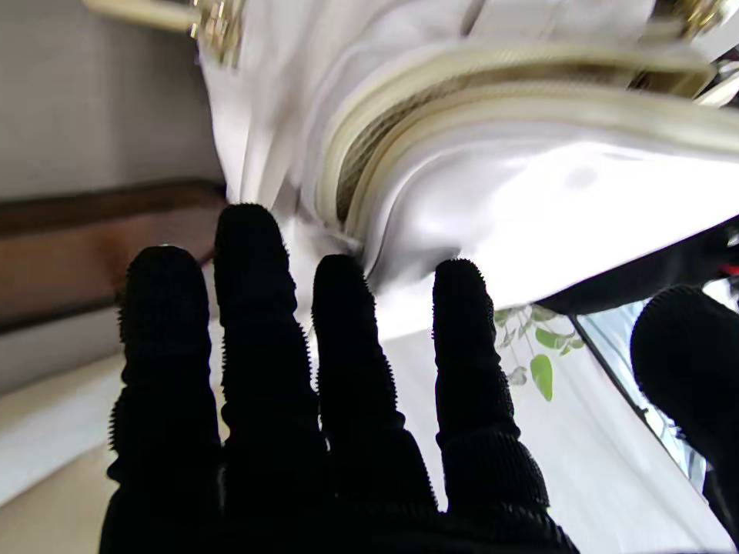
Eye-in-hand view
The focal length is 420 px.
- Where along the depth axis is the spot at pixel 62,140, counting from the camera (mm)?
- 142 mm from the camera.
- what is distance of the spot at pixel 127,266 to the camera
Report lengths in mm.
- Close to 221 mm.
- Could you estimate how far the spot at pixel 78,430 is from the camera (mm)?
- The camera is 387 mm from the spot at pixel 78,430.
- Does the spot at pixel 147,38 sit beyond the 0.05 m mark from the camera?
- yes
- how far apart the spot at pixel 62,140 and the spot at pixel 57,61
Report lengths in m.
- Just about 0.034 m.
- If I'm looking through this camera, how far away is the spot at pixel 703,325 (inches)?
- Looks like 3.0 in.
